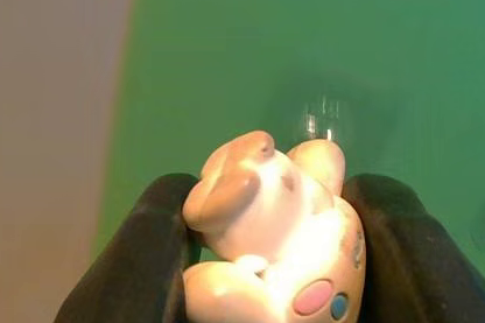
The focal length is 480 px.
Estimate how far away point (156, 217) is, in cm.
7.9
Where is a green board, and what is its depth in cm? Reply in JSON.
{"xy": [429, 2], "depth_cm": 16.8}
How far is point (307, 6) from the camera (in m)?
0.18
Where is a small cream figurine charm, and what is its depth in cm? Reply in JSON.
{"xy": [266, 209], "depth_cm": 7.6}
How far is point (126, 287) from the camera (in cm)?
6.4
